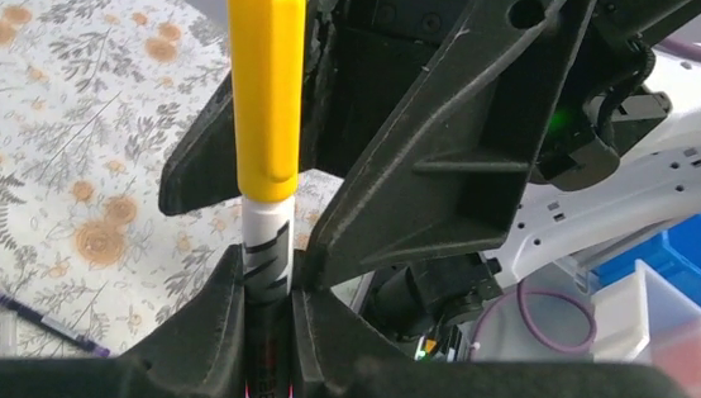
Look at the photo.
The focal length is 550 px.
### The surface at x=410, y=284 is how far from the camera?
From the lens, the surface at x=410, y=284 is about 53.8 cm away.

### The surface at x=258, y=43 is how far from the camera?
From the lens, the surface at x=258, y=43 is about 8.1 cm away.

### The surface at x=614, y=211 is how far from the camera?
From the lens, the surface at x=614, y=211 is about 46.3 cm away.

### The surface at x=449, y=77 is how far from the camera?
From the lens, the surface at x=449, y=77 is about 12.8 cm away.

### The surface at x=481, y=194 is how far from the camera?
From the lens, the surface at x=481, y=194 is about 16.4 cm away.

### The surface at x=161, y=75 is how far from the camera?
From the lens, the surface at x=161, y=75 is about 61.3 cm away.

